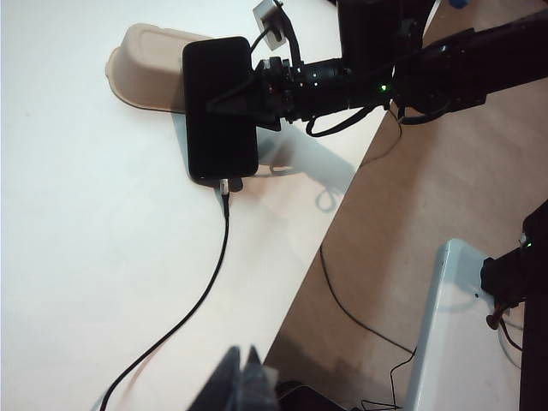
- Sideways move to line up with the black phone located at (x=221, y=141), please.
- 63 millimetres left.
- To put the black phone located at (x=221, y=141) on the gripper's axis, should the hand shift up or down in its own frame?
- You'd move down.
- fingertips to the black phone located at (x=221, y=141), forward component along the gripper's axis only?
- 362 millimetres more.
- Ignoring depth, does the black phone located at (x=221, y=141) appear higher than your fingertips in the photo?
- Yes.
